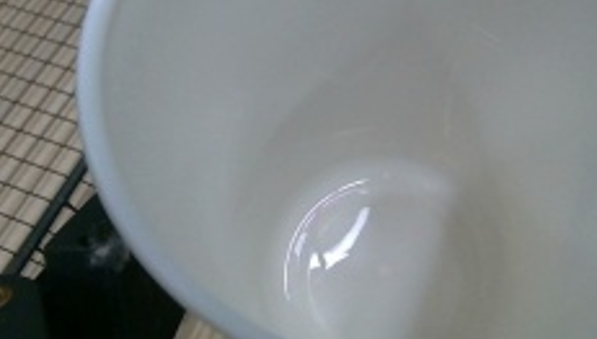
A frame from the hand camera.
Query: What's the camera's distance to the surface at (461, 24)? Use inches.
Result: 3.2 in.
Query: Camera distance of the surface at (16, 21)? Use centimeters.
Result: 32.1 cm.
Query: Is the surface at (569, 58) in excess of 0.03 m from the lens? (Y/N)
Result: Y.
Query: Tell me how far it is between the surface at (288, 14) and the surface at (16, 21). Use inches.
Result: 11.6 in.
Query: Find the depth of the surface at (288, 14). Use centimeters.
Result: 7.6 cm.
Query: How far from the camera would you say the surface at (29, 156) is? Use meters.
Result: 0.278 m.
